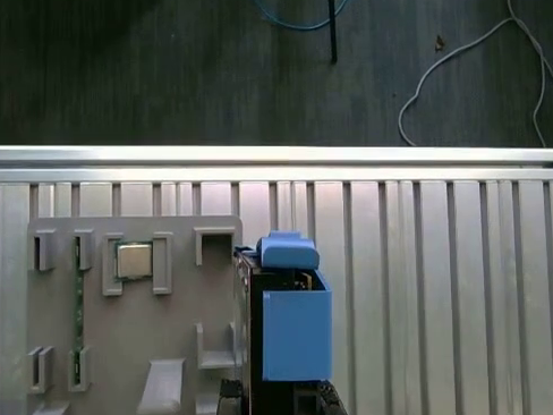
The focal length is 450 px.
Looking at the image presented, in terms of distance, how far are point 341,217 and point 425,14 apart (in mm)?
1200

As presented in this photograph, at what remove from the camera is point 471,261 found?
19.80 inches

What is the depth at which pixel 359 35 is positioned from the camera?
137.7 cm

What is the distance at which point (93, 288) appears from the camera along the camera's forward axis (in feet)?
1.379

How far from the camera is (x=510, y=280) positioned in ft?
1.672

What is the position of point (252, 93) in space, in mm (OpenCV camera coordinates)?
(-72, -330, 1297)

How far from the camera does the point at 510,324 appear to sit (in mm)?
507

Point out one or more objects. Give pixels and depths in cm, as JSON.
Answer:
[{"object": "slatted aluminium tabletop", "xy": [435, 302], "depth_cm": 49.2}, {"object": "grey plastic fixture plate", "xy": [122, 336], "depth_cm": 42.4}, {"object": "disk", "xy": [295, 325], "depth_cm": 12.6}]

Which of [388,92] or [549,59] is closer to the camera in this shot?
[388,92]

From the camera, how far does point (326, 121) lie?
4.391 ft

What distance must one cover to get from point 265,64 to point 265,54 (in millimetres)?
27

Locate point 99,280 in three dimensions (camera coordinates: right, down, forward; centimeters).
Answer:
(-17.1, 7.0, 42.2)

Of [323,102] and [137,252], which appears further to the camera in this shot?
[323,102]

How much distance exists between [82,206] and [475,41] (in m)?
1.419

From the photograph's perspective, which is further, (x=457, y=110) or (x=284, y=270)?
(x=457, y=110)

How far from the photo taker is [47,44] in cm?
119.9

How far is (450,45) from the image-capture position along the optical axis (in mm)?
1435

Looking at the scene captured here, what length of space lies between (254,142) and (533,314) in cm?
90.7
